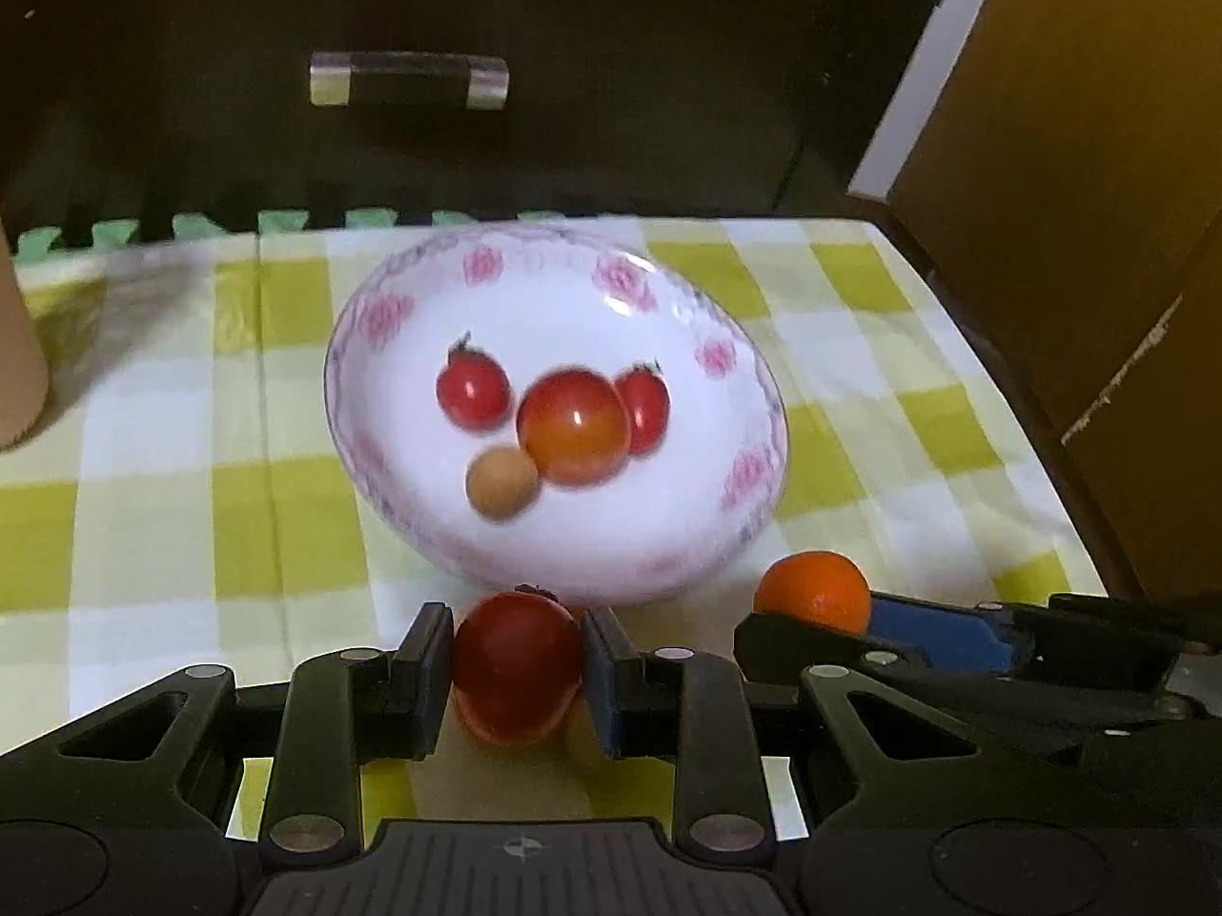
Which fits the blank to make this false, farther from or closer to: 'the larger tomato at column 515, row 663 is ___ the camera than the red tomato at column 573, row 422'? farther from
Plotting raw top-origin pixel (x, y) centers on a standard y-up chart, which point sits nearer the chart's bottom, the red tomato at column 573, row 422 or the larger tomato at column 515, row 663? the red tomato
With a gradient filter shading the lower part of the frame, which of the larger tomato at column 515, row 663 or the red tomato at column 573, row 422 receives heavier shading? the larger tomato
